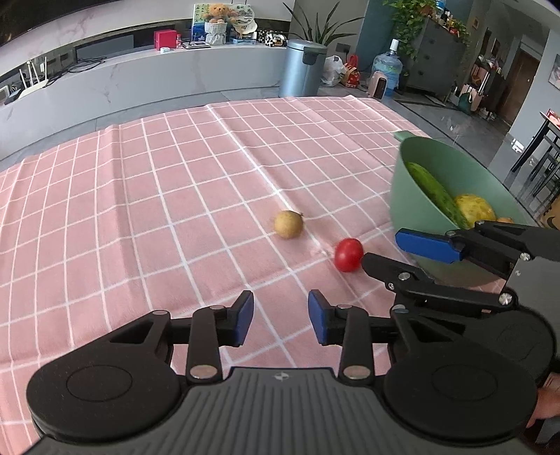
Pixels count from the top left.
Q: What depth would a depth sensor at the camera report for the point at x=254, y=264?
A) 8.4 inches
B) 3.2 inches
C) 5.2 inches
A: A
Q: Camera-to-point at x=180, y=177 range?
A) 17.0 inches
B) 10.6 inches
A: B
Q: please estimate depth for the point at x=309, y=160
A) 41.0 inches
B) 12.8 inches
C) 23.0 inches
A: B
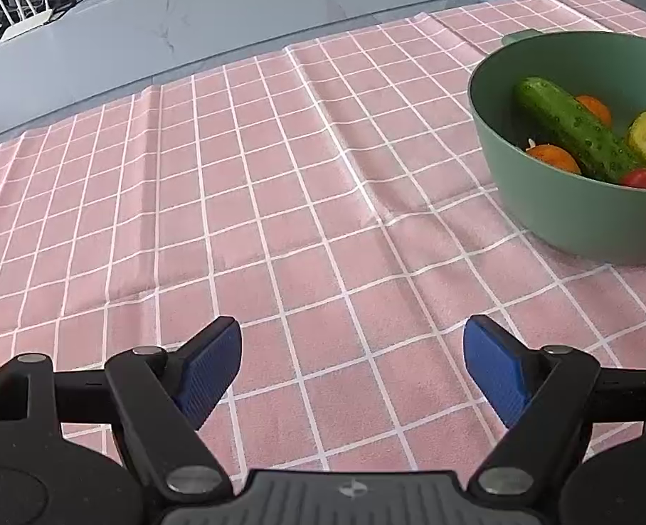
Q: What depth would a depth sensor at the camera report for the point at x=389, y=195?
A) 21.4 inches
B) 14.1 inches
A: B
Q: Camera-to-point at x=583, y=210 range?
A) 15.7 inches
B) 5.5 inches
C) 26.5 inches
D) 9.3 inches
A: D
Q: please estimate depth for the point at x=114, y=32
A) 58.5 inches
B) 110.5 inches
A: A
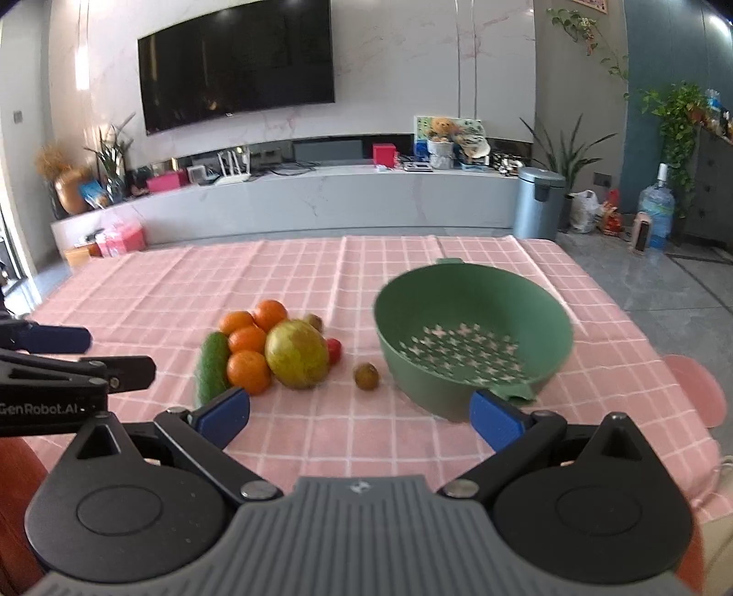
Q: What depth would a depth sensor at the camera report for the point at x=114, y=245?
A) 130.7 inches
B) 533.4 inches
C) 64.7 inches
D) 264.1 inches
A: C
Q: Camera-to-point at x=431, y=225 range?
A) 70.2 inches
B) 134.3 inches
A: A
Q: please estimate depth for the point at x=352, y=396
A) 6.9 inches
B) 12.9 inches
A: B
